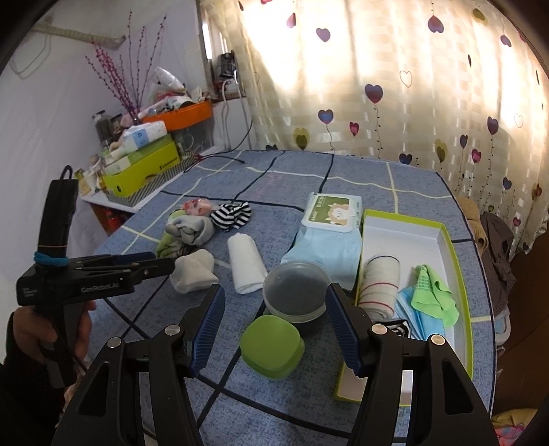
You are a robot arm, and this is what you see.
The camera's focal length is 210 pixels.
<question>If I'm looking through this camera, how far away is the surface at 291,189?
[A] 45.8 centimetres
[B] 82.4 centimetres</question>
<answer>[A] 45.8 centimetres</answer>
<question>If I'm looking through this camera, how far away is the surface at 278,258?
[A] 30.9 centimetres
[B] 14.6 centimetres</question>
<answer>[A] 30.9 centimetres</answer>
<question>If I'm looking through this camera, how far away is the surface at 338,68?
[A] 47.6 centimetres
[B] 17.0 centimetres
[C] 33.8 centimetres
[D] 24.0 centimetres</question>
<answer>[A] 47.6 centimetres</answer>
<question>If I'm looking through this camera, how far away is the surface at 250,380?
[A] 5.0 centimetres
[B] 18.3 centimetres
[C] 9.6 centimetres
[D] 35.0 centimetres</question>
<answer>[B] 18.3 centimetres</answer>
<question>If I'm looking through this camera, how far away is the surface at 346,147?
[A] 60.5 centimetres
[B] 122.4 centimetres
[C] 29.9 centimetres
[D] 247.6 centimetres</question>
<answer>[A] 60.5 centimetres</answer>
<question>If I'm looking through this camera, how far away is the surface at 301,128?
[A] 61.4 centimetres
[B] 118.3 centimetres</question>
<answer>[A] 61.4 centimetres</answer>
